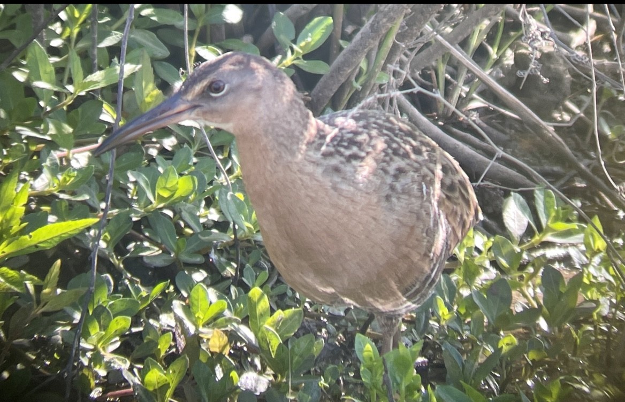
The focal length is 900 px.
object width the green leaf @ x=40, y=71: 13 millimetres.
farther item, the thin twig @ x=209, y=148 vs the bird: The thin twig.
